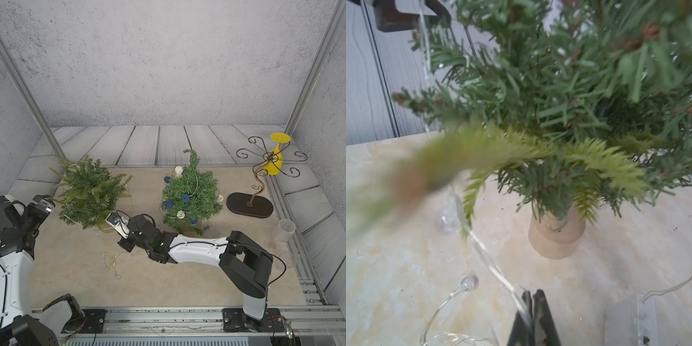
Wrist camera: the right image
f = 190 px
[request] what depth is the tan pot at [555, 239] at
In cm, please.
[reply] 24.9 cm.
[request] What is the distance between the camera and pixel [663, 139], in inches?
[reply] 3.9 in.
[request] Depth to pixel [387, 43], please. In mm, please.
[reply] 342 mm.
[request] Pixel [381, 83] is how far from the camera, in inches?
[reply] 14.6 in.
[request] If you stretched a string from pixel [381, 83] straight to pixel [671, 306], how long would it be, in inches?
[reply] 22.2 in.
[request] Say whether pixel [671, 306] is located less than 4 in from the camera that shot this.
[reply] No.
